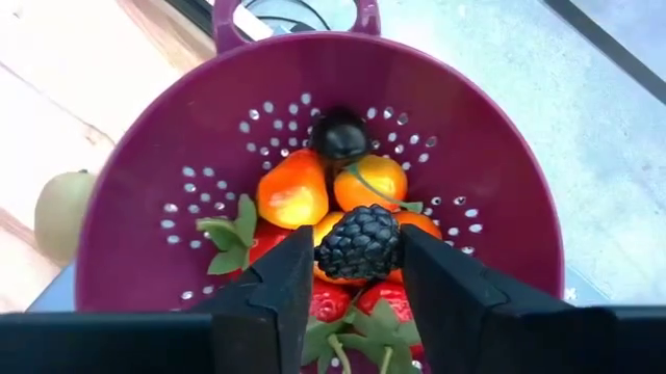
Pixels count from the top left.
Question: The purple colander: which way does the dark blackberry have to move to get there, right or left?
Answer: left

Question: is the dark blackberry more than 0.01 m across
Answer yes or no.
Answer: yes

